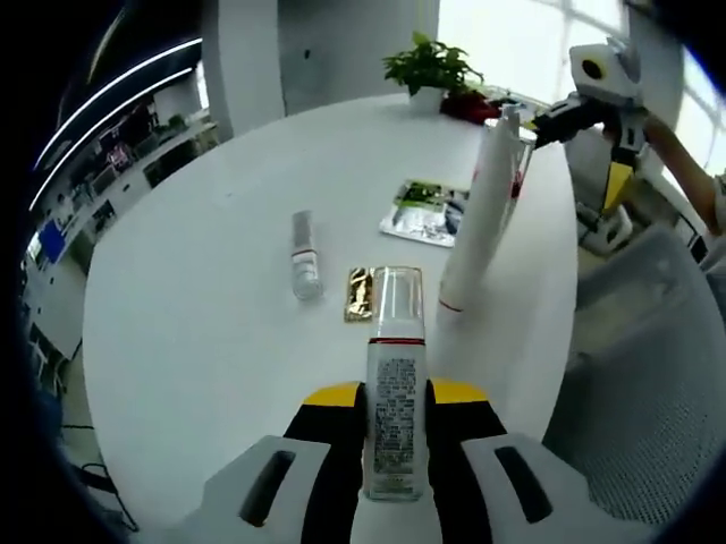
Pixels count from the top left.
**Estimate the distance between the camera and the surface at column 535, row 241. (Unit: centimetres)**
30.0

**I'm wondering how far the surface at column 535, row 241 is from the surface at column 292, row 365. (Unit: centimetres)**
34.5

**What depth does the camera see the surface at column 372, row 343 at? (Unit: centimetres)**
11.0

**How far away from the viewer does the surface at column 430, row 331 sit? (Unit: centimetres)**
21.5

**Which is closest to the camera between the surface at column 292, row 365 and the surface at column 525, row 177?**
surface at column 292, row 365

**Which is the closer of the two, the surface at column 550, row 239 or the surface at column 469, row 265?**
surface at column 469, row 265

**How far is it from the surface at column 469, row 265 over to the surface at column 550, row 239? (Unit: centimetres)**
25.9

